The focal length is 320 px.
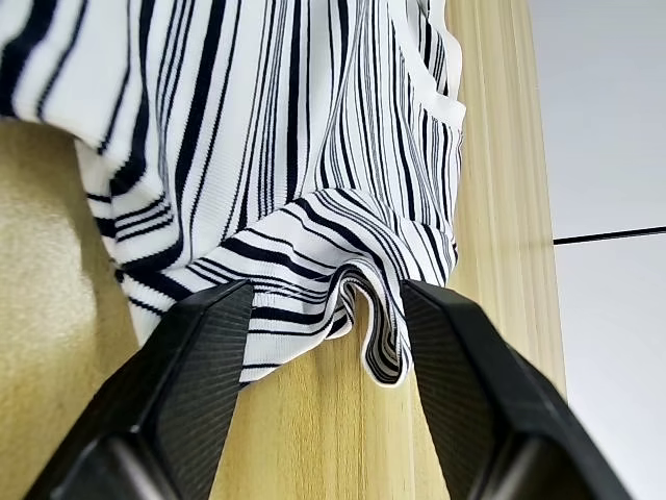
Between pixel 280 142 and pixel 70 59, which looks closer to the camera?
pixel 70 59

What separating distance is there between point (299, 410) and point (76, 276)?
8.8cm

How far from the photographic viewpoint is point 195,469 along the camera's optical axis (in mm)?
64

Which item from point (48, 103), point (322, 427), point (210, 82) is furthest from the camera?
point (322, 427)

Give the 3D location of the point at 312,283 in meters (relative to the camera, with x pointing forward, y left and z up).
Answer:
(0.122, 0.007, -0.006)

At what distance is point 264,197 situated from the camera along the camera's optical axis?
0.362 feet

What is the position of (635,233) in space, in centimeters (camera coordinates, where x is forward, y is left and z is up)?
(81.4, -78.8, 8.7)

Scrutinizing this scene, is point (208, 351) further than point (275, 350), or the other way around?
point (275, 350)

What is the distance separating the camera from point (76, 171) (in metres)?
0.076

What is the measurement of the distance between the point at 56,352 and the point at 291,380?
0.240ft

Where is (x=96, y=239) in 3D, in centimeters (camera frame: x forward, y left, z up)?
(7.8, 5.8, 0.7)

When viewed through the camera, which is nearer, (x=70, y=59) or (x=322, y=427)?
(x=70, y=59)

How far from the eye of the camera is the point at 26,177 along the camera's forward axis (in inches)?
2.77

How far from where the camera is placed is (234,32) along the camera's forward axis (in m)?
0.101

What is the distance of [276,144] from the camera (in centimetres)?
11.5

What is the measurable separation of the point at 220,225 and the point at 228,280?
1.7cm

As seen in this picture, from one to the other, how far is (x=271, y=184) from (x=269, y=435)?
9.0 centimetres

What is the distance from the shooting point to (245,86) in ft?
0.343

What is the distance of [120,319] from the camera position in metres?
0.081

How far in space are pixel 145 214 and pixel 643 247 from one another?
1.104m

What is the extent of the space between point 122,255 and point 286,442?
0.286 ft

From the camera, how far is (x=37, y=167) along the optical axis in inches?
2.84

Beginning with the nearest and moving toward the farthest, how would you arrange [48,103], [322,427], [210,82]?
[48,103], [210,82], [322,427]
